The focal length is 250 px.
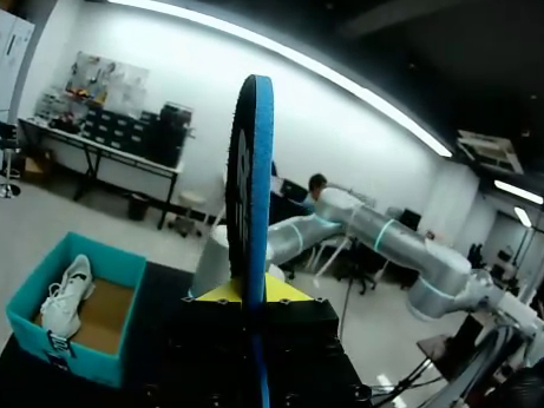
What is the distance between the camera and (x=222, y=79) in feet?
9.05

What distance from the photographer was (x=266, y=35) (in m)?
2.29

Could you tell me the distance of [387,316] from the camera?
2724 mm

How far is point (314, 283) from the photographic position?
2.96 meters

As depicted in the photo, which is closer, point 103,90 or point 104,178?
point 103,90

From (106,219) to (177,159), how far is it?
105.1 cm

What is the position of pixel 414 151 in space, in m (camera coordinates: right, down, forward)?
(2.643, -0.899, 3.979)

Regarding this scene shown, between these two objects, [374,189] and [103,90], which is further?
[374,189]

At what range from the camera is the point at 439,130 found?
11.596 ft

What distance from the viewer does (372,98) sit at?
2.99 m

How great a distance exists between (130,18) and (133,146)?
181.6 cm

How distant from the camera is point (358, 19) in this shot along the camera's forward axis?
1.95 m

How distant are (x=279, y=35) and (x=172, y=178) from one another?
2136mm

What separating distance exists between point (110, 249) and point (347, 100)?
3.54m

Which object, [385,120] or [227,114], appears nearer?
[227,114]

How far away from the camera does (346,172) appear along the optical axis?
3666 mm

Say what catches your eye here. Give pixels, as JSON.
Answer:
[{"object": "blue insole", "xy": [254, 185]}]

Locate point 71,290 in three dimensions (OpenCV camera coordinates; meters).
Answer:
(-0.526, 0.250, 0.477)
